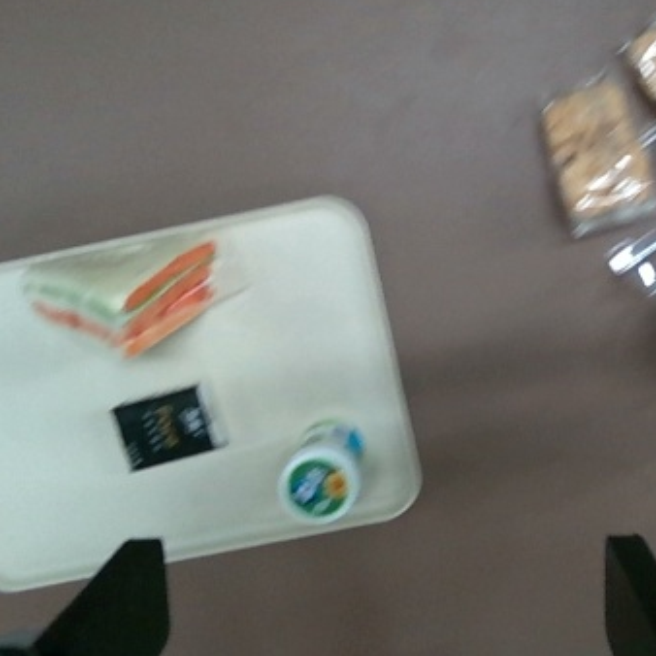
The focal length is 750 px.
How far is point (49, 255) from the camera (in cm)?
58.8
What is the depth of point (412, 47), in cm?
57.5
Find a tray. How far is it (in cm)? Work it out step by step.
Position in the image: (6, 460)
Endpoints: (125, 237), (191, 556)
Size in the image = √((191 − 125)² + (556 − 237)²) = 326 px
Actual size ≈ 26.9 cm
Distance from the camera = focal length × actual size / size in the image = 750 × 26.9 / 326 = 61.9 cm
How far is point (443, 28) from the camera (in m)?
0.573
